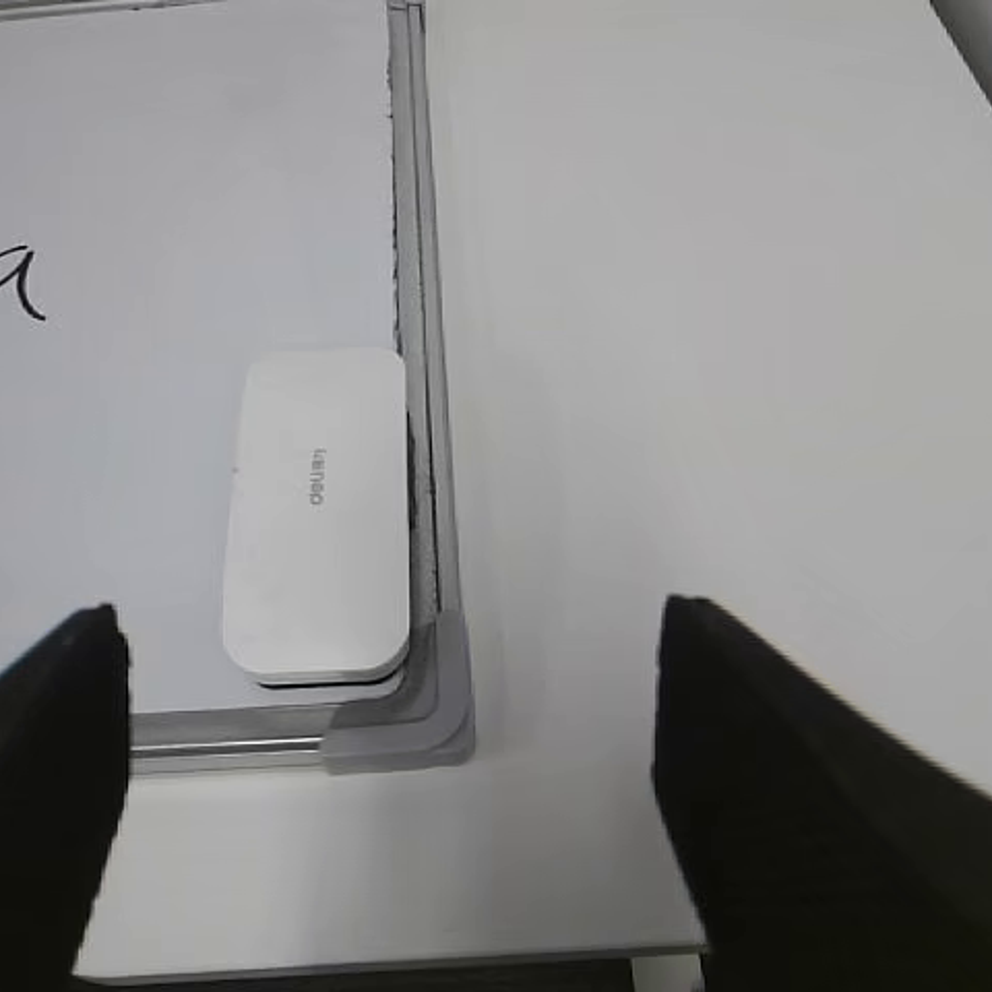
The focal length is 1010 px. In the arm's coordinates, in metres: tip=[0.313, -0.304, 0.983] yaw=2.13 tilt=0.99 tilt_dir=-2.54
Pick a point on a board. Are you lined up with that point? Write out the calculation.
Board: pixel (145, 455)
Going straight down, the gripper lands at: (423, 927)
Gap right in the image ≈ -0.103 m
Gap up in the image ≈ 0.172 m
Image right, in the arm's axes = (cos(yaw), sin(yaw)) = (cos(2.13), sin(2.13)) = (-0.531, 0.848)
Image up, in the arm's axes = (-sin(yaw), cos(yaw)) = (-0.848, -0.531)
Move = gap right × image right + gap up × image up = -0.103 × (-0.531, 0.848) + 0.172 × (-0.848, -0.531) = (-0.091, -0.179) m
Goal = tip + move = (0.313, -0.304) + (-0.091, -0.179) = (0.222, -0.483) m
Distance to move = √((-0.091)² + (-0.179)²) = 0.201 m
Lined up (within 0.02 m)? 0.201 ≥ 0.02, so no
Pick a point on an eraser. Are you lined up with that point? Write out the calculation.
Eraser: pixel (319, 507)
Going straight down, the gripper lands at: (423, 927)
Gap right in the image ≈ -0.032 m
Gap up in the image ≈ 0.131 m
Image right, in the arm's axes = (cos(yaw), sin(yaw)) = (cos(2.13), sin(2.13)) = (-0.531, 0.848)
Image up, in the arm's axes = (-sin(yaw), cos(yaw)) = (-0.848, -0.531)
Move = gap right × image right + gap up × image up = -0.032 × (-0.531, 0.848) + 0.131 × (-0.848, -0.531) = (-0.094, -0.097) m
Goal = tip + move = (0.313, -0.304) + (-0.094, -0.097) = (0.219, -0.401) m
Distance to move = √((-0.094)² + (-0.097)²) = 0.135 m
Lined up (within 0.02 m)? 0.135 ≥ 0.02, so no
